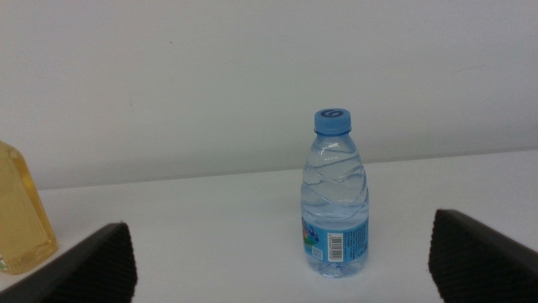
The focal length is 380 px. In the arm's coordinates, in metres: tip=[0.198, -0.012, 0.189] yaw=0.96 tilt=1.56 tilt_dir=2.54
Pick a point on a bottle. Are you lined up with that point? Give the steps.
Bottle: at (334, 203)
Where the gripper would land if lowered straight down: below the picture
Gap right in the picture ~ 0.045 m
Gap up in the picture ~ 0.197 m
Picture right, in the arm's axes = (cos(yaw), sin(yaw)) = (cos(0.96), sin(0.96)) = (0.574, 0.819)
Picture up, in the arm's axes = (-sin(yaw), cos(yaw)) = (-0.819, 0.574)
Move = gap right * picture right + gap up * picture up = 0.045 * (0.574, 0.819) + 0.197 * (-0.819, 0.574) = (-0.136, 0.150) m
Goal = tip + move = (0.198, -0.012) + (-0.136, 0.150) = (0.062, 0.138) m
Length of the move = sqrt((-0.136)**2 + 0.150**2) = 0.202 m
Lined up (within 0.02 m)? 0.202 >= 0.02, so no
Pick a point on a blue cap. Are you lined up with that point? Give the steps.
Blue cap: at (331, 118)
Where the gripper would land if lowered straight down: below the picture
Gap right in the picture ~ 0.044 m
Gap up in the picture ~ 0.204 m
Picture right, in the arm's axes = (cos(yaw), sin(yaw)) = (cos(0.96), sin(0.96)) = (0.574, 0.819)
Picture up, in the arm's axes = (-sin(yaw), cos(yaw)) = (-0.819, 0.574)
Move = gap right * picture right + gap up * picture up = 0.044 * (0.574, 0.819) + 0.204 * (-0.819, 0.574) = (-0.142, 0.153) m
Goal = tip + move = (0.198, -0.012) + (-0.142, 0.153) = (0.056, 0.141) m
Length of the move = sqrt((-0.142)**2 + 0.153**2) = 0.209 m
Lined up (within 0.02 m)? 0.209 >= 0.02, so no
